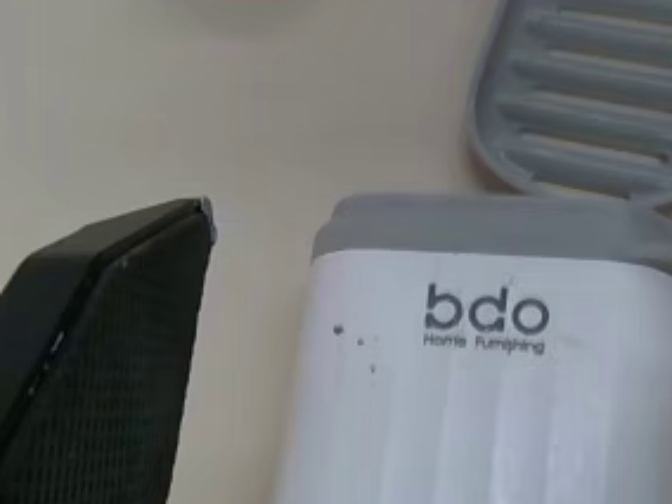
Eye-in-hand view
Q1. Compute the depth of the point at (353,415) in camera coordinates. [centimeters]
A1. 13.7 centimeters

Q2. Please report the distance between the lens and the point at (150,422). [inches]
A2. 3.3 inches

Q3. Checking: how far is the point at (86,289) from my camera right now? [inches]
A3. 2.9 inches

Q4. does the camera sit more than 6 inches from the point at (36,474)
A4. nope

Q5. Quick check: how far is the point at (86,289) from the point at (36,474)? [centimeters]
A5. 1.5 centimeters

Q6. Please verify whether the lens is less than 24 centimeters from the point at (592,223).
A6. yep

